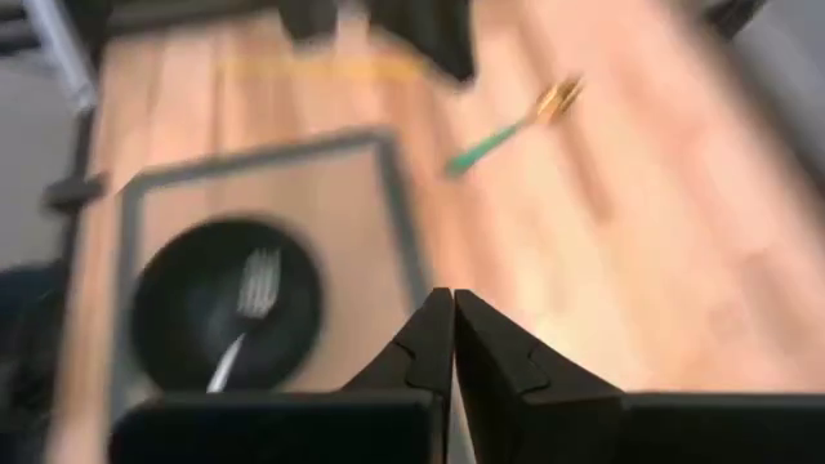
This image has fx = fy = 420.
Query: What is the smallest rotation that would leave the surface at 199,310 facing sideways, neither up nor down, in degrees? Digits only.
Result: 55
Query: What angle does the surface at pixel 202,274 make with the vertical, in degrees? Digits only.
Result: 34
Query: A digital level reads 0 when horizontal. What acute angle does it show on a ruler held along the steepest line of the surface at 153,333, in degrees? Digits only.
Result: 61
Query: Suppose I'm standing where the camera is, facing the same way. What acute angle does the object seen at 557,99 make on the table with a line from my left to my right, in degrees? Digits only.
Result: 39
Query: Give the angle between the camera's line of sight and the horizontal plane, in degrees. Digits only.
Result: 66
